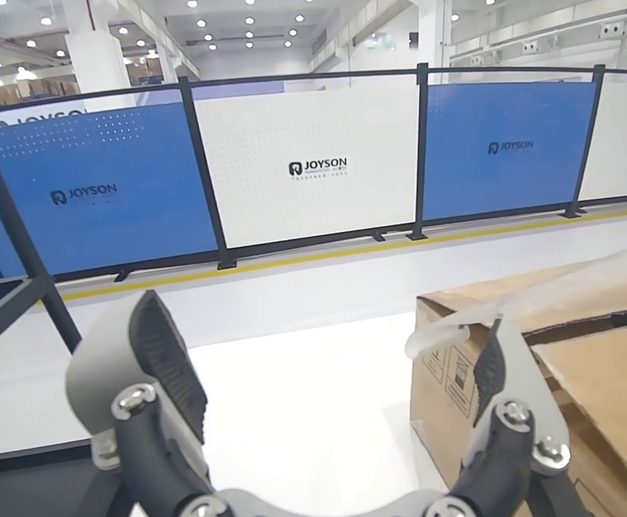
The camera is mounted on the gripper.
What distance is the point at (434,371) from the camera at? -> 0.270 m.
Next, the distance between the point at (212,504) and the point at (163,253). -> 2.583 m.
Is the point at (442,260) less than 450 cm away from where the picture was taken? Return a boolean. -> True
